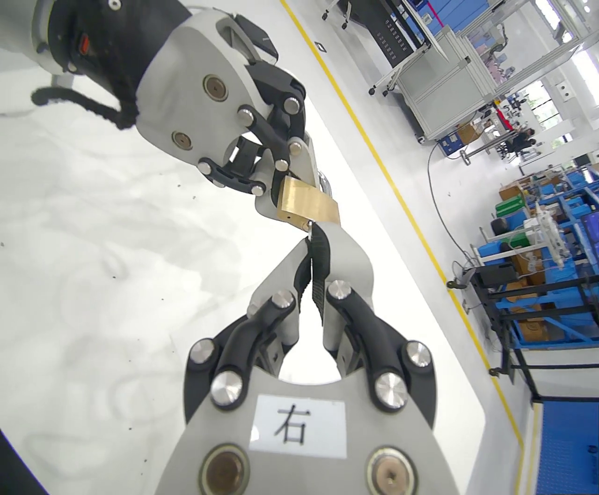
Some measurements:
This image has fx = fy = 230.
The range from the camera to the key @ column 305, row 224 is 15 cm.
The picture puts the brass lock @ column 308, row 206 at a depth of 14 cm.
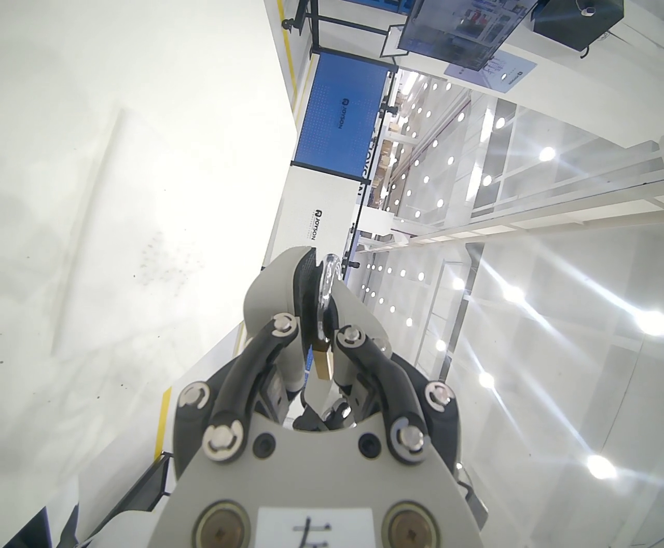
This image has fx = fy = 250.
The range from the camera to the point at column 458, row 298 is 705 cm.
The picture puts the point at column 204, row 348 at a depth of 51 cm.
